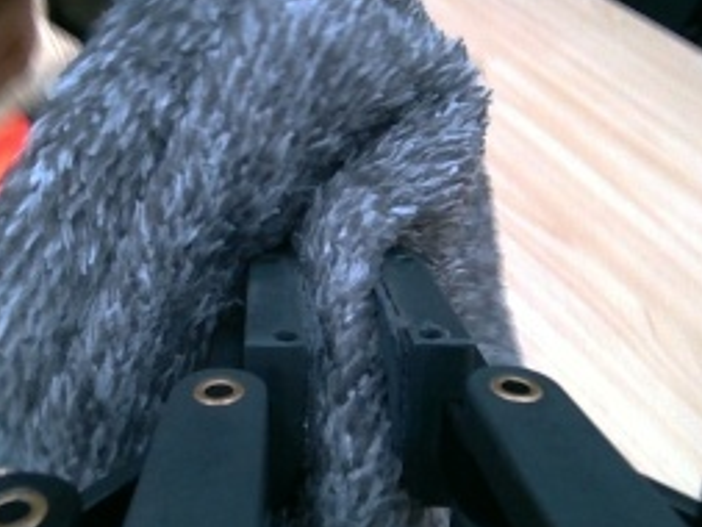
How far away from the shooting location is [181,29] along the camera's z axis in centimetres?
8.5

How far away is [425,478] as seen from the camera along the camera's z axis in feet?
0.260

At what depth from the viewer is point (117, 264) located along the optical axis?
0.080 metres

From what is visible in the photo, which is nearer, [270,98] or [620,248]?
[270,98]

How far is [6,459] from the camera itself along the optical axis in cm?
7.7

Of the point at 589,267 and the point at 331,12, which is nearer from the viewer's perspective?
the point at 331,12

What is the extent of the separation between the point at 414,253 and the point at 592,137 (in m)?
0.310

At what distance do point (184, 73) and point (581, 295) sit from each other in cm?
23.9

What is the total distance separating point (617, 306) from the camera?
0.925 ft

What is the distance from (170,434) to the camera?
5.9 cm

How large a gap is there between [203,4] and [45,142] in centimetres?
3.1

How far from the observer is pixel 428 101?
100 mm

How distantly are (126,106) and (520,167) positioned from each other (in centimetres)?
28.6

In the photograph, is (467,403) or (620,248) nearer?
(467,403)

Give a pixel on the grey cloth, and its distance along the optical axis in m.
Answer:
[195, 178], 0.083 m

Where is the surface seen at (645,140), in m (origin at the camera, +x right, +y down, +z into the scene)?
(0.173, -0.073, 0.376)

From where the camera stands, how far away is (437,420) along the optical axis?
0.078 m

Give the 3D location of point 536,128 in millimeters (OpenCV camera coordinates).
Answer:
(108, -79, 366)
